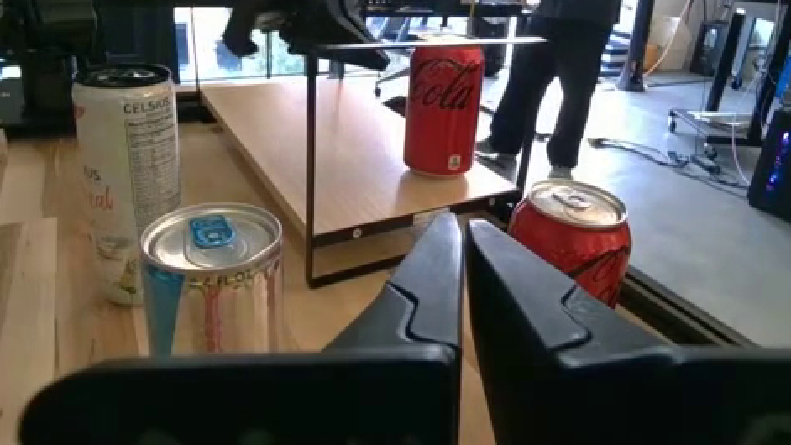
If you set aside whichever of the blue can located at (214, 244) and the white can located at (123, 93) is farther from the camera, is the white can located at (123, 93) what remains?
No

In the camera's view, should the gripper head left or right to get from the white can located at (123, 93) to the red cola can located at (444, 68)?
Right

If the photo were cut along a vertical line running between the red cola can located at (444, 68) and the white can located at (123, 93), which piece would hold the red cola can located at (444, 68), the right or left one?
Right

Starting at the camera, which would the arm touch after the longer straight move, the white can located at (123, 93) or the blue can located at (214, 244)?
The white can

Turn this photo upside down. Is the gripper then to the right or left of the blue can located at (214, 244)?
Left

